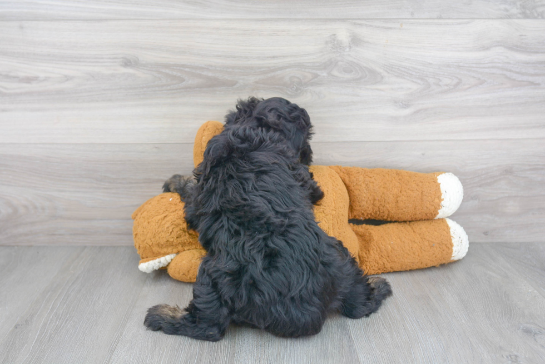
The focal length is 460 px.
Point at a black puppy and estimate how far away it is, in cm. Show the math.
Pixel: (264, 234)
Endpoints: (249, 99), (277, 334)
Size in pixels = √((277 - 249)² + (334 - 99)²) = 237 px
Real size ≈ 27.8 cm
Depth = focal length × real size / size in pixels = 460 × 27.8 / 237 = 54.0 cm
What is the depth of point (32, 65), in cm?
69.9
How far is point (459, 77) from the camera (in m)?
0.698
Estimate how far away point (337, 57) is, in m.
0.690
